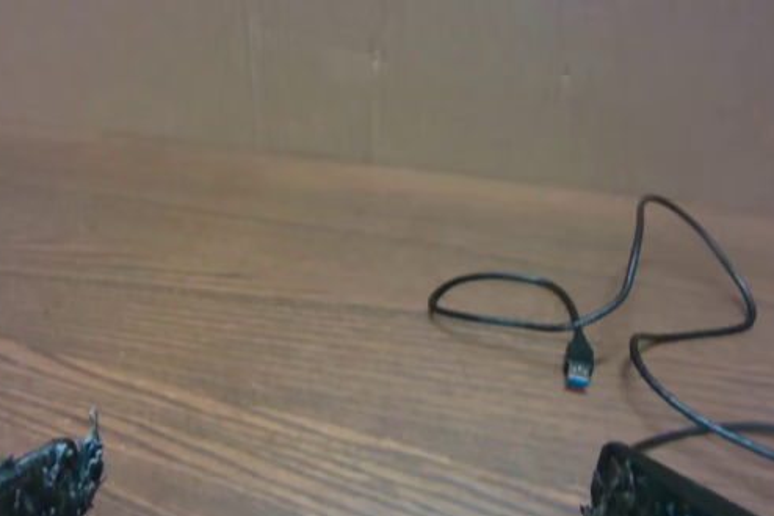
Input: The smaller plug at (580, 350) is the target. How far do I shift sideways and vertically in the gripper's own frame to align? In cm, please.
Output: right by 14.6 cm, down by 10.2 cm
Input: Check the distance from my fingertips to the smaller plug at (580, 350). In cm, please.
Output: 27.0 cm
